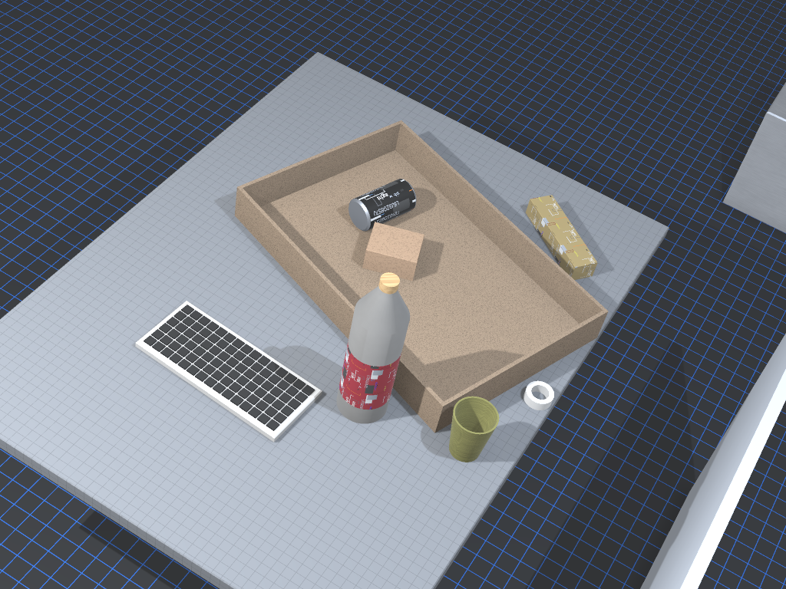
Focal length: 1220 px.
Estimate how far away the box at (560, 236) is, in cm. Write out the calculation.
Actual size ≈ 6.2 cm
Edges: (547, 246), (574, 228)
Size in pixels = sqrt((574 - 547)^2 + (246 - 228)^2) = 32 px
Depth = focal length * actual size / size in pixels = 1220 * 6.2 / 32 = 236.4 cm
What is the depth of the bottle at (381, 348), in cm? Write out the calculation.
Actual size ≈ 8.6 cm
Edges: (347, 342), (401, 353)
Size in pixels = sqrt((401 - 347)^2 + (353 - 342)^2) = 55 px
Depth = focal length * actual size / size in pixels = 1220 * 8.6 / 55 = 190.8 cm
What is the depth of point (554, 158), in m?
3.733
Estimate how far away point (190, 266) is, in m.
2.229
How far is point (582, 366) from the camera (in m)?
3.183
